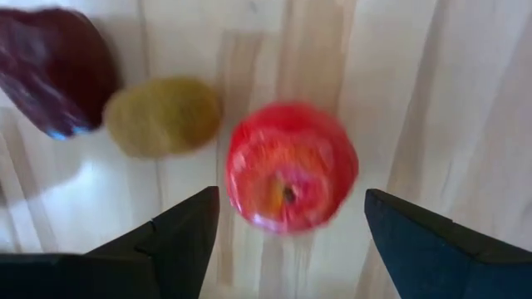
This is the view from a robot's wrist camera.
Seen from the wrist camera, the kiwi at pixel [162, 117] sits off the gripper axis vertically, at 2.1 cm up.
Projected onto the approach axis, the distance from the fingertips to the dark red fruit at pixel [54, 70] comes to 6.8 cm.
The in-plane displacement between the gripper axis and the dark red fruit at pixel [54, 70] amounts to 13.7 cm left and 4.7 cm up.
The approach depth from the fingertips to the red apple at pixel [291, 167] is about 2.5 cm.
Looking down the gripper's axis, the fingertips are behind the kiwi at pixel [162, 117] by 5.8 cm.
